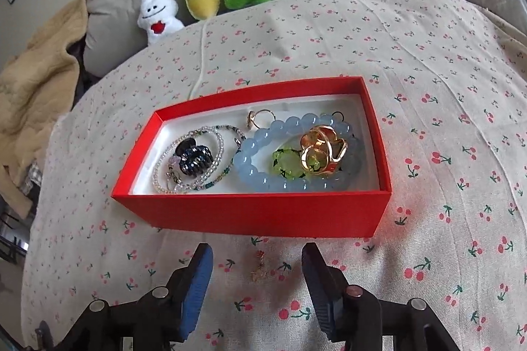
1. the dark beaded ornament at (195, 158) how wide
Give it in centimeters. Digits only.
2.3
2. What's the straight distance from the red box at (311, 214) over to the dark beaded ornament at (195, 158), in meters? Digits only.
0.086
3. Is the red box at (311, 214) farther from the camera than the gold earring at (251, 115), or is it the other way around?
gold earring
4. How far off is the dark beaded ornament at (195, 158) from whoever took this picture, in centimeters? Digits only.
14.7
